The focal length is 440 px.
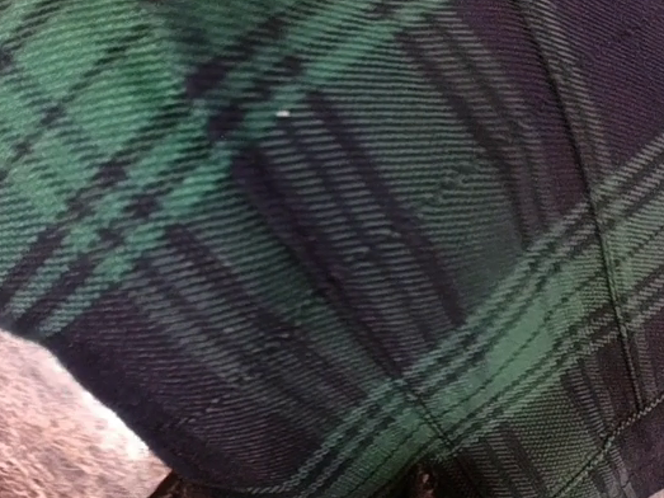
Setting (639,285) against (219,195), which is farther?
(639,285)

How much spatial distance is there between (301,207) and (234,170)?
1.4 centimetres

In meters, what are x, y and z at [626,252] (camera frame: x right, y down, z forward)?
(0.078, 0.000, 0.097)

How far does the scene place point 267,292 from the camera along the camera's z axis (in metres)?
0.080

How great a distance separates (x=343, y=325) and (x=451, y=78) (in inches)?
2.16

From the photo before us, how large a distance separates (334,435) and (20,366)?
0.074 m

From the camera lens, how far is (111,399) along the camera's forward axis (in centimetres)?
7.8

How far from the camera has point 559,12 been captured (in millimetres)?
85

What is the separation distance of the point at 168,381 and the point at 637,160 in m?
0.125

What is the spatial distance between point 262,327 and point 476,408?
0.053 meters

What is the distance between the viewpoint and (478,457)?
0.093m

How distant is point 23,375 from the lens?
8.1cm

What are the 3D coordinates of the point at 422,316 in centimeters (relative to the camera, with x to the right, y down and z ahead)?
(1.8, 1.4, 8.7)

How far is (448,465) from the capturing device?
9.3 centimetres

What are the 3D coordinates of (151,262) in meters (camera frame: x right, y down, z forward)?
(-0.032, 0.002, 0.074)

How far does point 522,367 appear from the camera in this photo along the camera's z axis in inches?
3.68

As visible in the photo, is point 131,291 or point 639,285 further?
point 639,285

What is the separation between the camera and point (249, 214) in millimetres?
77

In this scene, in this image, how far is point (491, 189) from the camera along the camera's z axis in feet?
0.287

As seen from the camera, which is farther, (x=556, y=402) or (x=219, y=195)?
(x=556, y=402)
